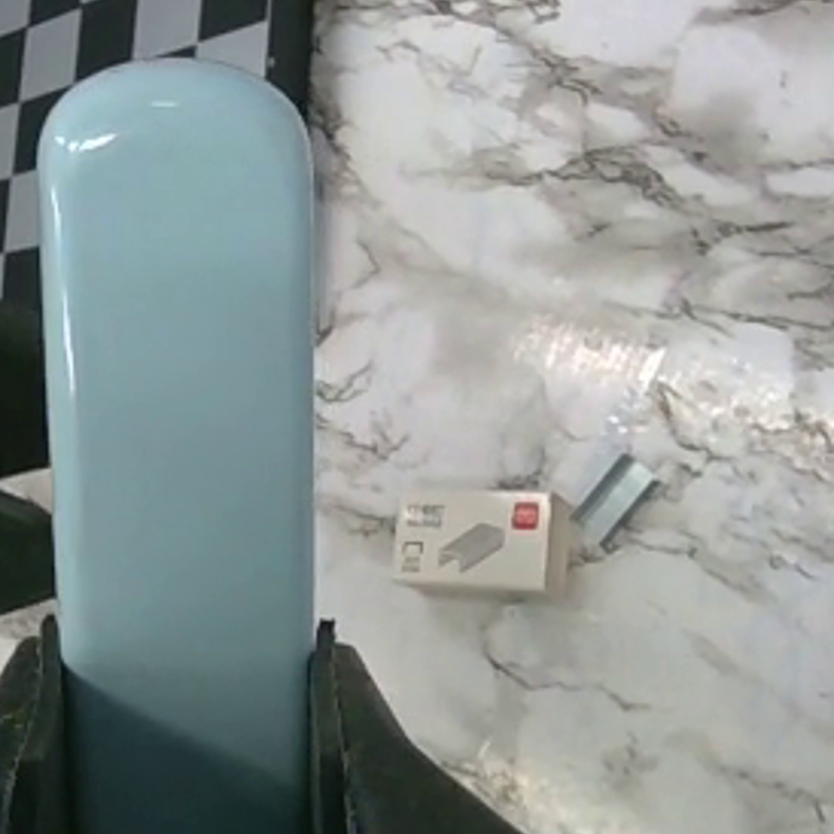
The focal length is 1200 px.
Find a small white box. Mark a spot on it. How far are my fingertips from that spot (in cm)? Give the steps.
Where the fingertips would meet: pixel (205, 670), depth ≈ 14.9 cm
Small white box: pixel (500, 543), depth ≈ 37.2 cm
Ahead = object depth - fingertip depth = 37.2 - 14.9 = 22.3 cm
Right of the fingertips ≈ 8.2 cm
Down from the fingertips ≈ -1.0 cm
Straight-line distance = sqrt(ahead^2 + right^2 + down^2) = sqrt(22.3^2 + 8.2^2 + (-1.0)^2) = 23.8 cm
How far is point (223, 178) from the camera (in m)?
0.12
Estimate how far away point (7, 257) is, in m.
0.53
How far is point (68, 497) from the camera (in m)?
0.12
